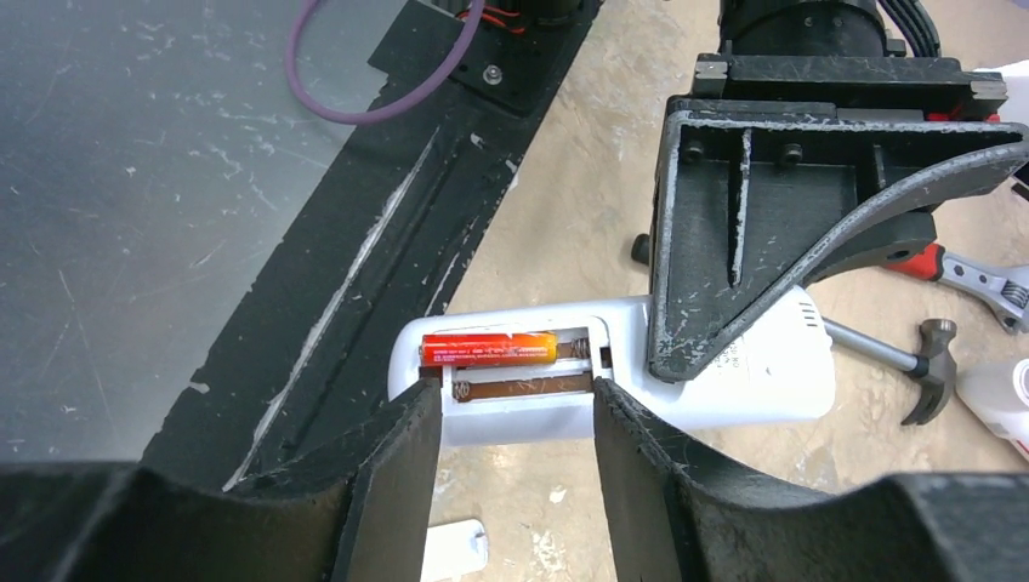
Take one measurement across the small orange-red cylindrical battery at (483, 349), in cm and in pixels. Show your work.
Physical size ≈ 4.2 cm
Edges: (420, 351), (557, 348)
Size in the image = √((557 - 420)² + (351 - 348)²) = 137 px
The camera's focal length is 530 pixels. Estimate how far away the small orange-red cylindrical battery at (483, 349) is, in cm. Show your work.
Depth = focal length × physical size / size in the image = 530 × 4.2 / 137 = 16.2 cm
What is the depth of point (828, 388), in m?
0.154
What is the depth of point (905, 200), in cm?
15.3
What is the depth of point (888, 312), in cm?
38.5
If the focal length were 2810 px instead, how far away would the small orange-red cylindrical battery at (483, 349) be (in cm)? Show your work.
Depth = focal length × physical size / size in the image = 2810 × 4.2 / 137 = 86.1 cm
